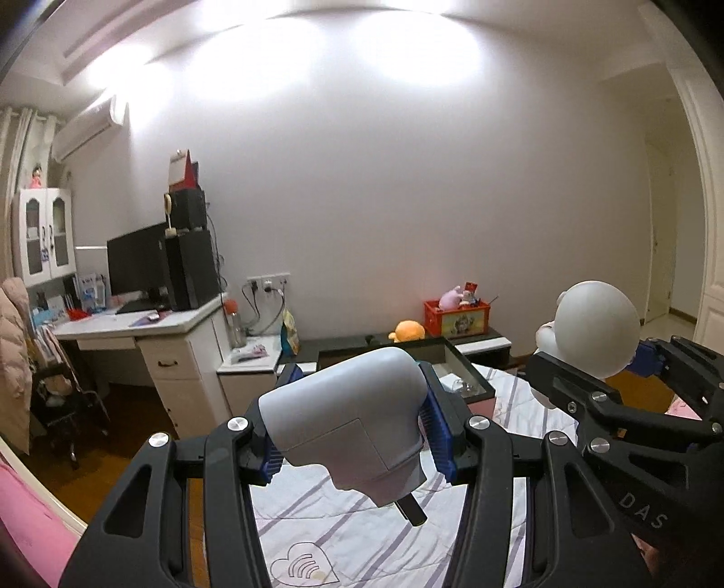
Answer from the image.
A string stretched from point x=310, y=306 to the striped bedsheet at x=317, y=534 would measure 53.1 inches.
The distance between the lens and the striped bedsheet at x=317, y=534 is 8.7 inches.
The 3D distance between point x=298, y=201 and point x=491, y=377 comes to 49.6 inches.
Point x=452, y=522 has a depth from the camera of 8.6 inches.
Comparing point x=176, y=331 with point x=360, y=477, the object at greater depth is point x=176, y=331.
Relative to the camera, point x=298, y=201 sits at a depth of 55.0 inches.
